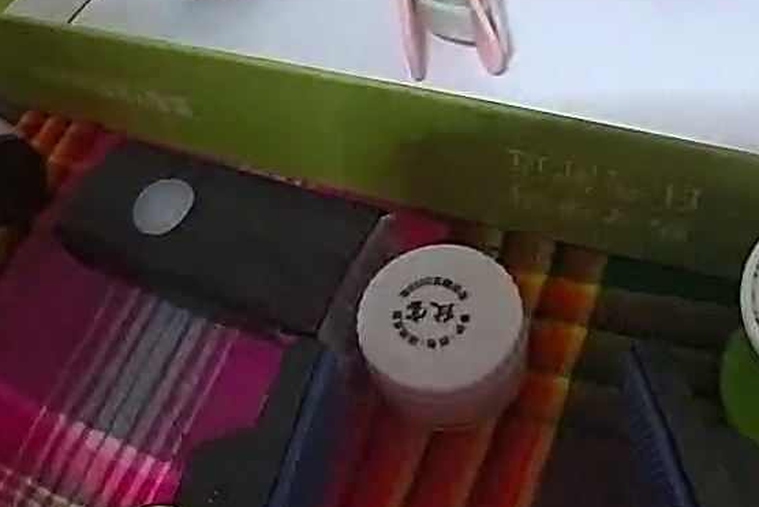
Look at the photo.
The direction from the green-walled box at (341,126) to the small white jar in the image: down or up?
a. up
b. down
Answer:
b
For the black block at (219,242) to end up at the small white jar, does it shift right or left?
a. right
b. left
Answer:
a
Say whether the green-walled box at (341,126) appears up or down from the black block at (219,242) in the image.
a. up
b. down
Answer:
a
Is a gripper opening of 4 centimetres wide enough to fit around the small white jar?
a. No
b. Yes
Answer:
b
